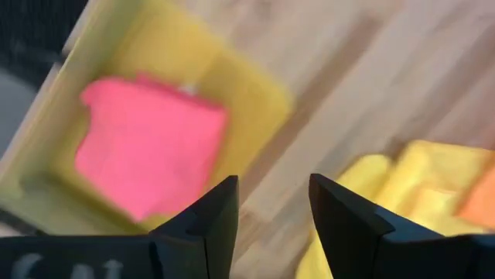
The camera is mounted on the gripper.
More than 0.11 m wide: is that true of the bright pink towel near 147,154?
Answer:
Yep
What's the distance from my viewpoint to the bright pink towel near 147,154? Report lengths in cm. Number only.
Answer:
27.3
